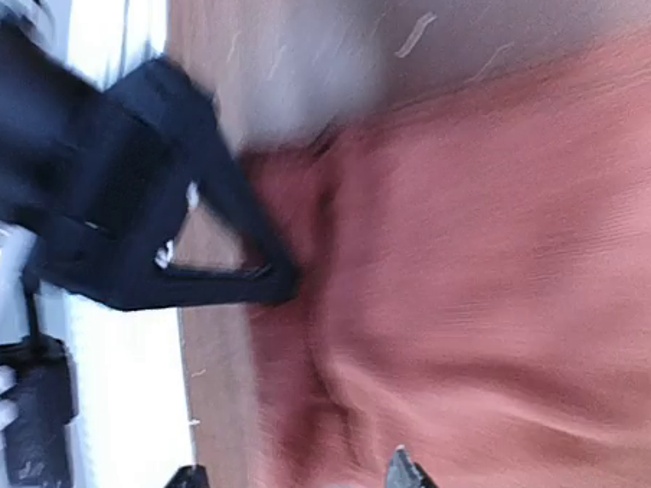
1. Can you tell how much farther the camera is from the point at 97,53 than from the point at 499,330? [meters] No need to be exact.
about 0.15 m
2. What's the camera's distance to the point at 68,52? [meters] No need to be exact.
about 0.35 m
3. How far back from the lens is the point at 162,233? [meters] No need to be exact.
about 0.14 m
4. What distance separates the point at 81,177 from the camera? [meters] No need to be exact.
about 0.12 m
